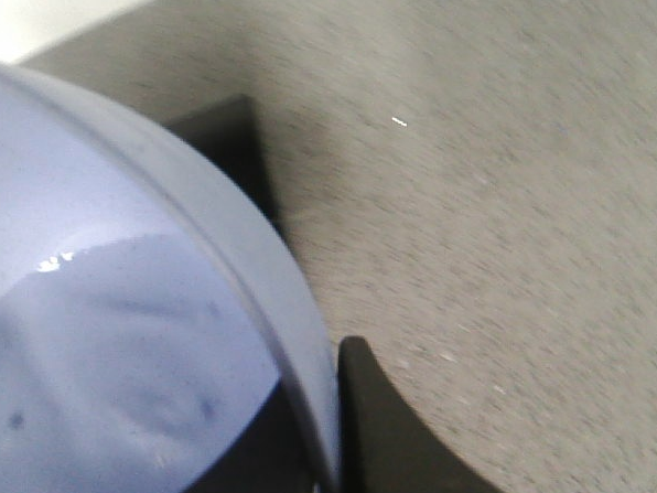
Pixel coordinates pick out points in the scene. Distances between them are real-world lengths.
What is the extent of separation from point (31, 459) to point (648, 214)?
305 mm

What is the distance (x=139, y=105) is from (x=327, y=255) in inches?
7.71

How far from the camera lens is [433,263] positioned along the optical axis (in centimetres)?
32.1

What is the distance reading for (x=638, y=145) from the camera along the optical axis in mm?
304

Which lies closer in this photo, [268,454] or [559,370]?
[268,454]

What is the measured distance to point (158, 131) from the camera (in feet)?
0.366

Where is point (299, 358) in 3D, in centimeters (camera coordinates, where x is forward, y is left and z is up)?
(9.9, 0.5, -2.1)

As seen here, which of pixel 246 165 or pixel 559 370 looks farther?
pixel 246 165

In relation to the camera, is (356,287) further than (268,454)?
Yes

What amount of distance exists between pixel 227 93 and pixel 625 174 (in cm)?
26.5

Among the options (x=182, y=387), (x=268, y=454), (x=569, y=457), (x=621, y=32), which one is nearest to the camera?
(x=268, y=454)

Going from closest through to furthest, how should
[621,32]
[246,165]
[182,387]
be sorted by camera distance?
[182,387] < [621,32] < [246,165]

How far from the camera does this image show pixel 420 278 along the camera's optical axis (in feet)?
1.052

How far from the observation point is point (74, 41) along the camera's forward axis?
44.2 centimetres

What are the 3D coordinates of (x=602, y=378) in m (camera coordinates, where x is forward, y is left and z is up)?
(0.291, -0.146, -0.070)

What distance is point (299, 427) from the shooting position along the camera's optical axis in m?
0.080

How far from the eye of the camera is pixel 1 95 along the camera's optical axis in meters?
0.128

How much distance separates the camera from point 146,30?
16.62 inches

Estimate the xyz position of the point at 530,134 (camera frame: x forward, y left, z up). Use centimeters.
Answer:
(32.2, -12.1, 6.7)

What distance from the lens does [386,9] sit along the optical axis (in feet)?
1.192

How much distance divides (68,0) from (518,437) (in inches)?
16.89

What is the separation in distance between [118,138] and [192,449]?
9.1 cm

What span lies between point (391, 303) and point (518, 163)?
0.113 m
